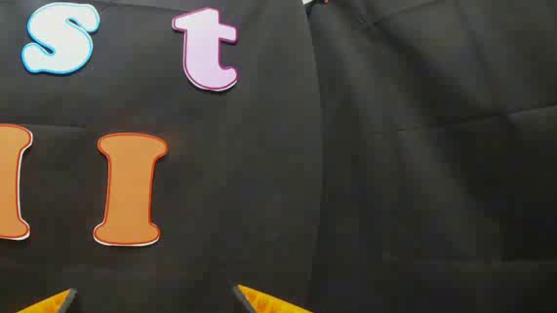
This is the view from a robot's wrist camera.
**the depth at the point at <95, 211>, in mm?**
607 mm

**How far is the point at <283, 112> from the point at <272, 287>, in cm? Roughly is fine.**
57 cm

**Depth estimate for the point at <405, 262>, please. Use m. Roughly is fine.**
0.69 m

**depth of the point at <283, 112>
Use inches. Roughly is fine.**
35 in

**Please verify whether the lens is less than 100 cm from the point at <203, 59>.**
yes

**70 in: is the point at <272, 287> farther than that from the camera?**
no

